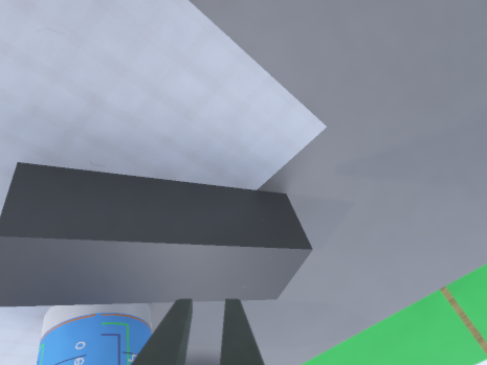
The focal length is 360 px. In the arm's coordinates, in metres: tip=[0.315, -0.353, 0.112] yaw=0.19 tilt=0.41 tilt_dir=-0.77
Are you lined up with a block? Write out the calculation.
Block: at (140, 240)
Where the gripper would land: (177, 141)
Gap right in the image ≈ -0.020 m
Gap up in the image ≈ -0.015 m
Image right, in the arm's axes = (cos(yaw), sin(yaw)) = (cos(0.19), sin(0.19)) = (0.982, 0.189)
Image up, in the arm's axes = (-sin(yaw), cos(yaw)) = (-0.189, 0.982)
Move = gap right × image right + gap up × image up = -0.020 × (0.982, 0.189) + (-0.015) × (-0.189, 0.982) = (-0.017, -0.019) m
Target = tip + move = (0.315, -0.353) + (-0.017, -0.019) = (0.298, -0.372) m
Distance to move = √((-0.017)² + (-0.019)²) = 0.025 m
Lined up (within 0.02 m)? 0.025 ≥ 0.02, so no
